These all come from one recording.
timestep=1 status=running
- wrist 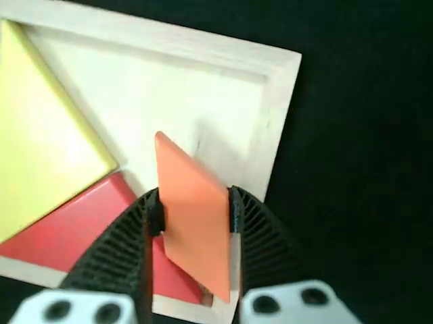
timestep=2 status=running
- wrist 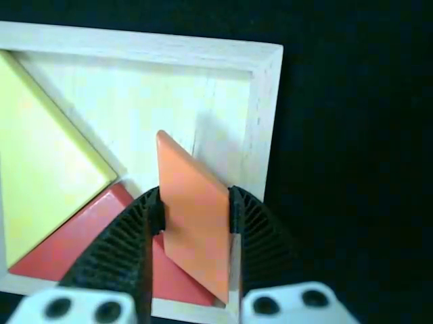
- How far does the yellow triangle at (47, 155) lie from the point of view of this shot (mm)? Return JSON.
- {"result_mm": 139}
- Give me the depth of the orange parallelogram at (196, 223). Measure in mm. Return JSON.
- {"result_mm": 124}
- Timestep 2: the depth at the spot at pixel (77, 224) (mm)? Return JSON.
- {"result_mm": 145}
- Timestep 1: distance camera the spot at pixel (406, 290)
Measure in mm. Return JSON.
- {"result_mm": 139}
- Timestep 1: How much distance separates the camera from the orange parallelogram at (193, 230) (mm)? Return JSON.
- {"result_mm": 122}
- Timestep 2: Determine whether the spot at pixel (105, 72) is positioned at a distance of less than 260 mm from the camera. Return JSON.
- {"result": true}
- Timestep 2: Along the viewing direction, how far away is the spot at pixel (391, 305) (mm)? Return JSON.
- {"result_mm": 139}
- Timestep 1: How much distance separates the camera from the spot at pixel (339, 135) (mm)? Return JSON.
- {"result_mm": 127}
